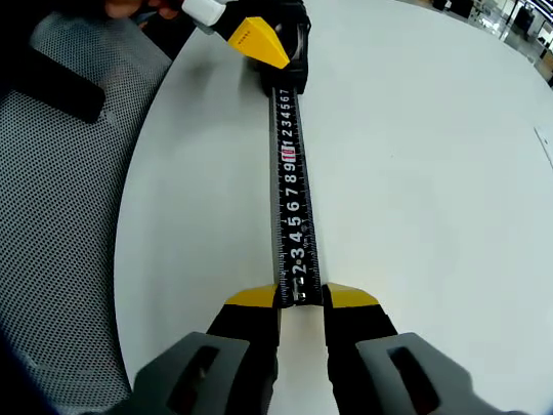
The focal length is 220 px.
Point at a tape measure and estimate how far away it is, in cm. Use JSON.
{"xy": [295, 244], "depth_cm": 12.0}
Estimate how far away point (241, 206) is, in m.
0.151
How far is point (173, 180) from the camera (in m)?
0.162
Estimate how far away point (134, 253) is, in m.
0.135
